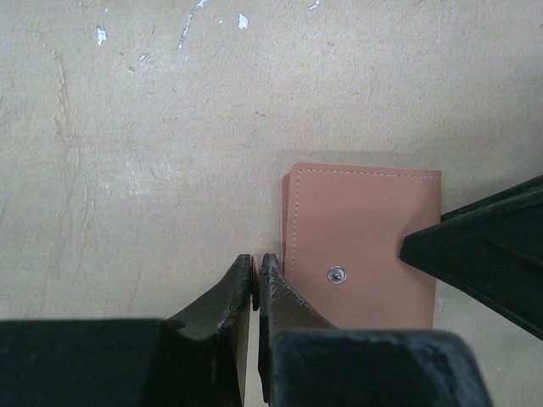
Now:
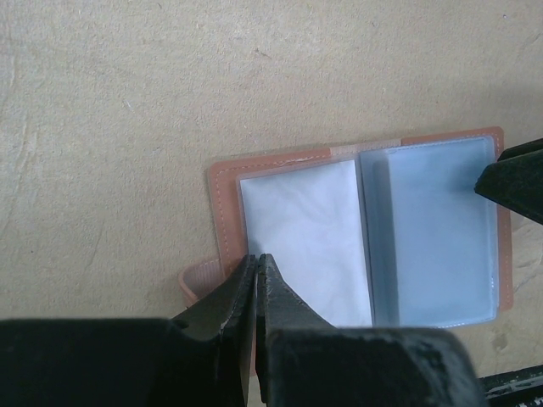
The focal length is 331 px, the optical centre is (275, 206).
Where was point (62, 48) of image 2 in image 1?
[107, 136]
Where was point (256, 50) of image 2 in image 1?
[256, 112]
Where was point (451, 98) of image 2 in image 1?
[474, 127]
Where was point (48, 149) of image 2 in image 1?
[101, 211]
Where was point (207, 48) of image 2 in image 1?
[213, 118]
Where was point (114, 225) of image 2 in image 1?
[149, 267]
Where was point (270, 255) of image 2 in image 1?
moved
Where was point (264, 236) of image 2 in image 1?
hidden
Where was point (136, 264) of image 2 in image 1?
[166, 298]
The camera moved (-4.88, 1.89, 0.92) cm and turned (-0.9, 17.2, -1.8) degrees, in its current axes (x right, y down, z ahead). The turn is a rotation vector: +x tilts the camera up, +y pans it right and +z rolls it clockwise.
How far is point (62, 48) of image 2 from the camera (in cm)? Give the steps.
In image 1: (107, 136)
Lens distortion: small
Without the rotation = (107, 136) rotated by (0.9, -17.2, 1.8) degrees = (-44, 105)
Shift in x = -44 - 62 = -106 px
Pixels from centre = -44 - 275 = -319 px
Depth = (focal length * move right - pixels from centre * move ahead) / shift = (331 * (-4.88) - (-319) * 0.92) / (-106) = (-1615.28 - (-293.48)) / (-106) = -1321.8 / (-106) = 12.5 cm
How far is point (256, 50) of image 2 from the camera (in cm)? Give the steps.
In image 1: (256, 112)
Lens distortion: small
Without the rotation = (256, 112) rotated by (0.9, -17.2, 1.8) degrees = (154, 98)
Shift in x = 154 - 256 = -102 px
Pixels from centre = 154 - 275 = -121 px
Depth = (focal length * move right - pixels from centre * move ahead) / shift = (331 * (-4.88) - (-121) * 0.92) / (-102) = (-1615.28 - (-111.32)) / (-102) = -1503.96 / (-102) = 14.7 cm
